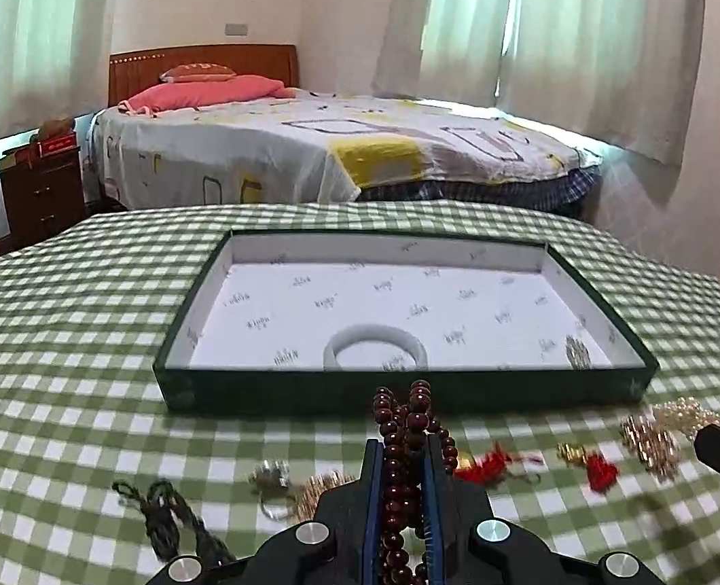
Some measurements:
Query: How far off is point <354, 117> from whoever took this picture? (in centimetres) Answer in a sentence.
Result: It's 112.9 centimetres away.
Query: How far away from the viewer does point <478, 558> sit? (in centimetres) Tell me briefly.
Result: Maybe 6.3 centimetres.
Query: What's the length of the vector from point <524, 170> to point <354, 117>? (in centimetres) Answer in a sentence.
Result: My estimate is 52.6 centimetres.
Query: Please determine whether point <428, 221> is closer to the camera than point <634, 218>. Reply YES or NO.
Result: YES
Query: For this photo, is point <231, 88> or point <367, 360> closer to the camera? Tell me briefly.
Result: Point <367, 360>, by the look of it.
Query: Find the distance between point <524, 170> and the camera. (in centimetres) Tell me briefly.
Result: Estimated at 115.4 centimetres.
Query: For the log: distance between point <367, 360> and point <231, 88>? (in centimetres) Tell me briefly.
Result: Roughly 221.9 centimetres in a straight line.
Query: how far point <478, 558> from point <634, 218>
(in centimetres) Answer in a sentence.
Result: I'd say 192.7 centimetres.
